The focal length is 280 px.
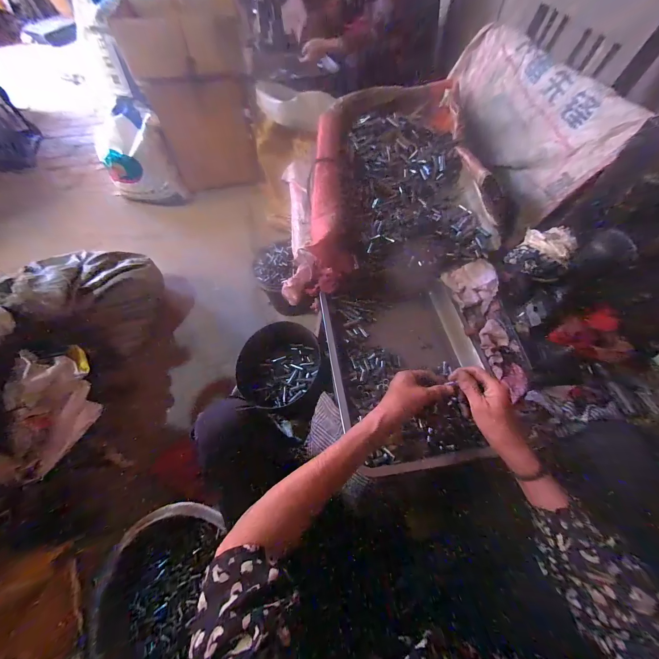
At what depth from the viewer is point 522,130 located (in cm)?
56.5

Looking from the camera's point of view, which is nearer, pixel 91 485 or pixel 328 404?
pixel 328 404

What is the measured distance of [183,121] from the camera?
1.284 metres

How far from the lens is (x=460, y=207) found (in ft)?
2.235

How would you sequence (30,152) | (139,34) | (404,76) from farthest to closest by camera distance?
1. (30,152)
2. (404,76)
3. (139,34)

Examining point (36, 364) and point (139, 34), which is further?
point (139, 34)

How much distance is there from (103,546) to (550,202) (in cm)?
128.9

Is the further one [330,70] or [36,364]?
[330,70]

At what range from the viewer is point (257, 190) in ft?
5.125

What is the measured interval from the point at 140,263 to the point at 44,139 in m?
1.862

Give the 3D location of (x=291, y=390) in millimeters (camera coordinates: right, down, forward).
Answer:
(-96, 155, 709)

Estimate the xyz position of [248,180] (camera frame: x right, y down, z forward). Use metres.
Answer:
(-0.446, -0.823, 1.550)

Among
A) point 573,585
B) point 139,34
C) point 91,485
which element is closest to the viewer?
point 573,585

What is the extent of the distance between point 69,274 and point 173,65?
94.1 cm

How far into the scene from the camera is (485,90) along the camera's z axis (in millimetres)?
668

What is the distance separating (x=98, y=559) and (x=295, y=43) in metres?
1.997

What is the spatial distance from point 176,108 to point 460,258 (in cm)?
141.3

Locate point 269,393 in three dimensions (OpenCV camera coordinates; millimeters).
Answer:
(-157, 169, 740)

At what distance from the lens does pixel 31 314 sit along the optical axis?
0.685 meters

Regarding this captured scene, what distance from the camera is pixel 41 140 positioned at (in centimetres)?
189.0

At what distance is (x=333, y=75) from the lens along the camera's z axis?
52.13 inches

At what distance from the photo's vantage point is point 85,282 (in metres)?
0.859

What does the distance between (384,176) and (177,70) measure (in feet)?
3.584
